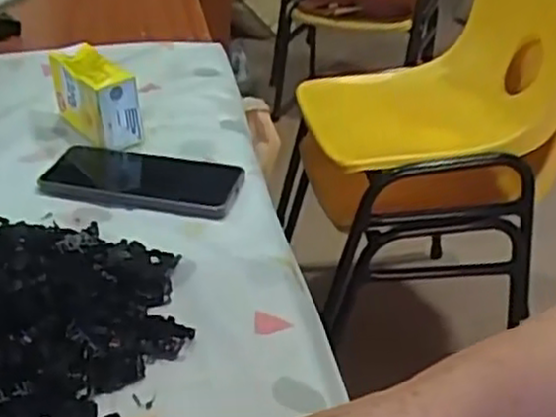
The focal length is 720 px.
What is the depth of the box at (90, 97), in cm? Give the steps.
Endpoints: (95, 48), (95, 146)
Actual size ≈ 9.6 cm
Apparent size = 146 - 48 = 98 px
Depth = focal length · actual size / apparent size = 720 · 9.6 / 98 = 70.5 cm
